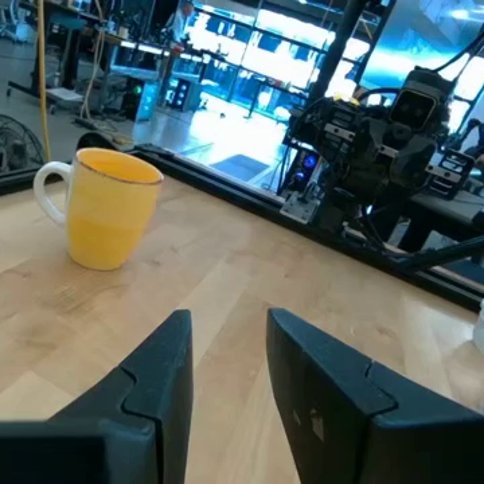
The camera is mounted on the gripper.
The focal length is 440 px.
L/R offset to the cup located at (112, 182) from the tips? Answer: 7.6 cm left
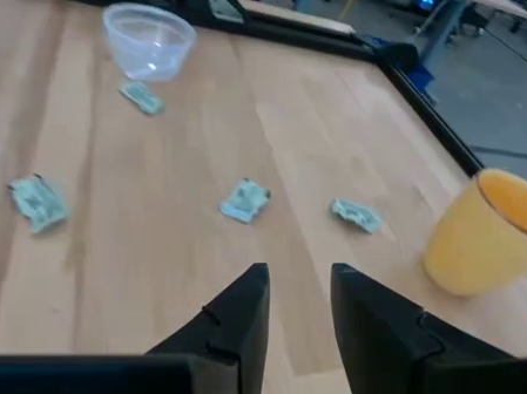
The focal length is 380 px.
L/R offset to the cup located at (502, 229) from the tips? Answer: 17.7 cm right
